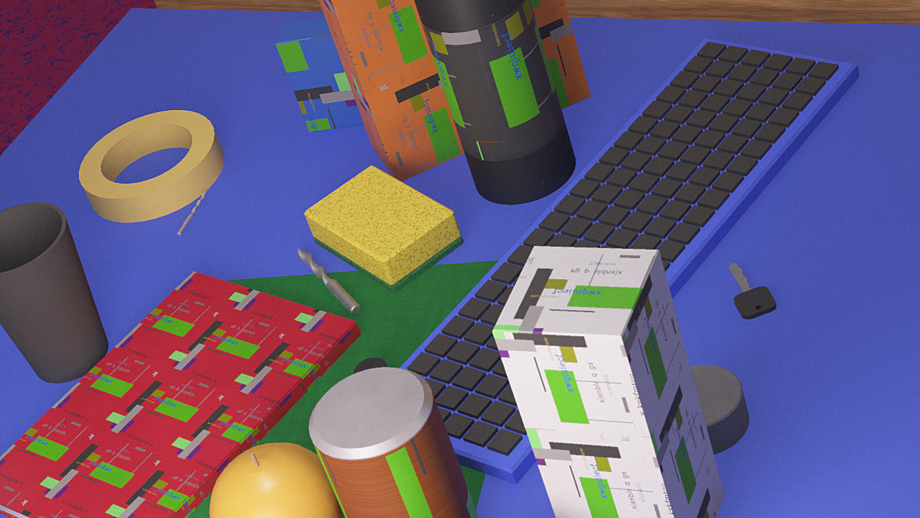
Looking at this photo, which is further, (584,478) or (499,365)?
(499,365)

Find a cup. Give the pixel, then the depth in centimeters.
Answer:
[47,294], 139.3 centimeters

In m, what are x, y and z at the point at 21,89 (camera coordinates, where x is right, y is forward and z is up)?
(-0.773, 3.612, 0.299)

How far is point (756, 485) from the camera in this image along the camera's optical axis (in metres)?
1.194

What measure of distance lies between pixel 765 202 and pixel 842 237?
0.070 metres

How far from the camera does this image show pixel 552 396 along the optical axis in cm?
108.3

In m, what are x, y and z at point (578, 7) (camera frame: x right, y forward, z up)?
(0.098, 1.690, 0.207)

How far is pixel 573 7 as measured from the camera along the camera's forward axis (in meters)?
1.692

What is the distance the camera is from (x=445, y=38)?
1.386 m

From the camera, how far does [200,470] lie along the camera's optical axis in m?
1.317

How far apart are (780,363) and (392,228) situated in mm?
308

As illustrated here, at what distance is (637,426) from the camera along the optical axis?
107.5 centimetres

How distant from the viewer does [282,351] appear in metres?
1.389

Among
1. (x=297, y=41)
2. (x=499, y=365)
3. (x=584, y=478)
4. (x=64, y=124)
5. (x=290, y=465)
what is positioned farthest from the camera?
(x=64, y=124)

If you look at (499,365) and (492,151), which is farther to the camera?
(492,151)

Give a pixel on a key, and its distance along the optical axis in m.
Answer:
(751, 298), 1.316 m

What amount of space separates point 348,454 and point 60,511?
0.269m

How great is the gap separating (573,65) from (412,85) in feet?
0.419

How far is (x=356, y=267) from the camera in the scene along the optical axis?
4.771 ft
